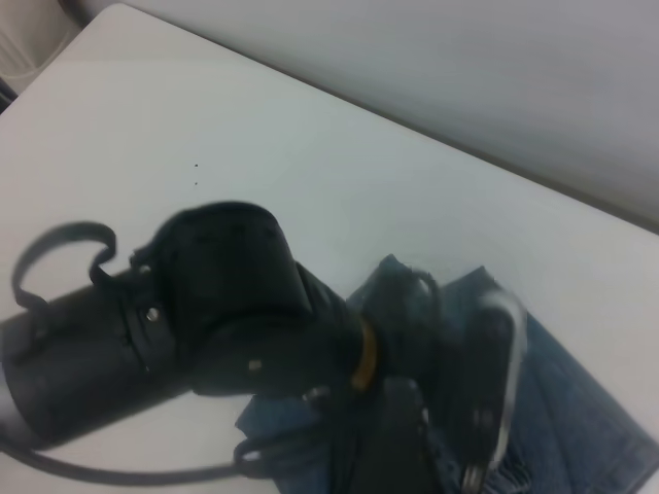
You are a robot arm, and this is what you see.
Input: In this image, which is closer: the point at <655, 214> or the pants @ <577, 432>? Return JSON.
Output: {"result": "pants @ <577, 432>"}
